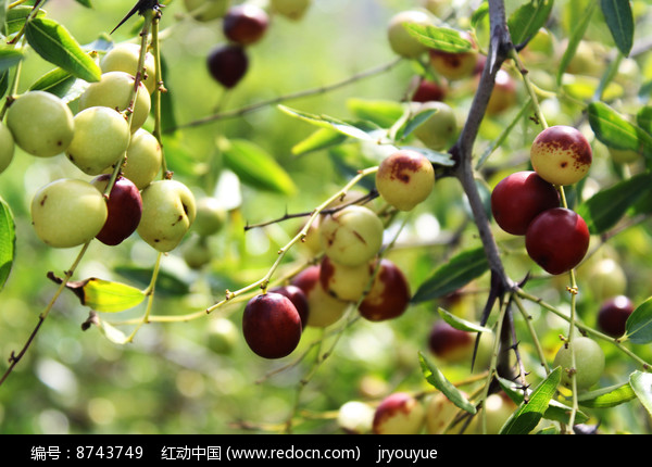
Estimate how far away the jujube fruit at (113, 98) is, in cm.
83.6
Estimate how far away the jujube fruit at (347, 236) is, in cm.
89.0
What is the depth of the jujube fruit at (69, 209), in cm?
82.1
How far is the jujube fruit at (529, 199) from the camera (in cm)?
85.3
